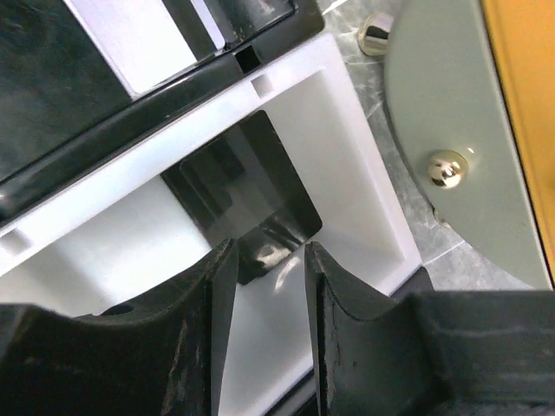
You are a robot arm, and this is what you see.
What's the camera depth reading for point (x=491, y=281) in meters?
~0.350 meters

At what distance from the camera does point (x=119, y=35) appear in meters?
~0.154 meters

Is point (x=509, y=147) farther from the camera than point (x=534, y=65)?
Yes

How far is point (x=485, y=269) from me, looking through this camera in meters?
~0.339 meters

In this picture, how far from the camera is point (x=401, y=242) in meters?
~0.164 meters

